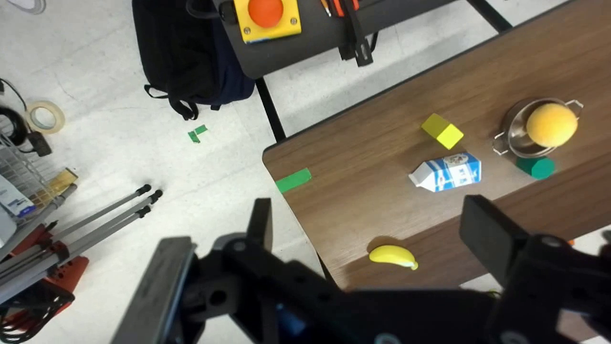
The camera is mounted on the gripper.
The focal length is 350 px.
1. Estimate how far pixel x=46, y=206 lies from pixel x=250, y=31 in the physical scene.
1268 millimeters
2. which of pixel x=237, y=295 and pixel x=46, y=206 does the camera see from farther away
pixel x=46, y=206
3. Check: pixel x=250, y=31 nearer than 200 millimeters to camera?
no
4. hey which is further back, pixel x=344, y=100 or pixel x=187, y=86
pixel x=344, y=100
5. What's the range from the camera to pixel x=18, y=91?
1185 millimeters
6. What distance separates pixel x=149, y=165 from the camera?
1352 millimeters
